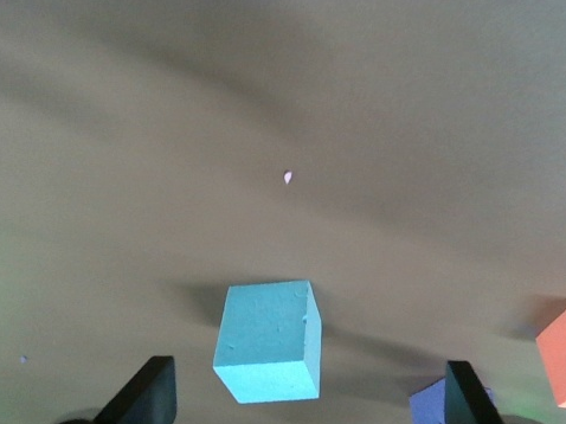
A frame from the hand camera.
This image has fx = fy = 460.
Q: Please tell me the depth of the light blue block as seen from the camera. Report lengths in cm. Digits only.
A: 29.4
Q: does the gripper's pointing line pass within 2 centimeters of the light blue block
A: No.
